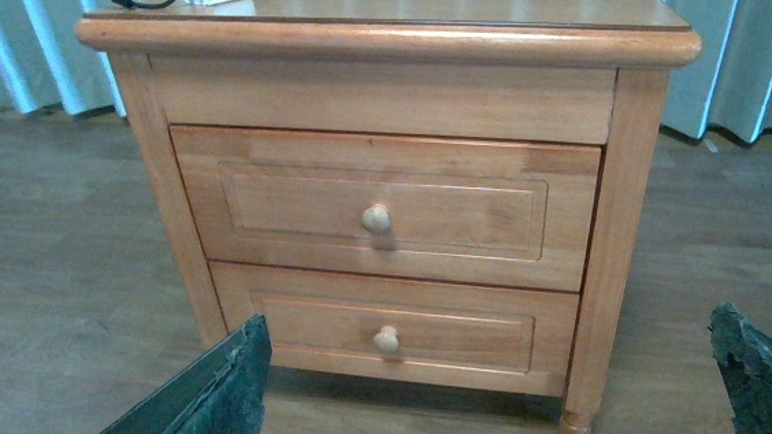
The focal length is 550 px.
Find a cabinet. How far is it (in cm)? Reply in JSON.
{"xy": [602, 282], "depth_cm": 49.1}
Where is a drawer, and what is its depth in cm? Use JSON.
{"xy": [451, 207], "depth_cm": 47.4}
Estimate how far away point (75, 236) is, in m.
1.012
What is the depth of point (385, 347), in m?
0.556
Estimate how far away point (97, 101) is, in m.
1.452
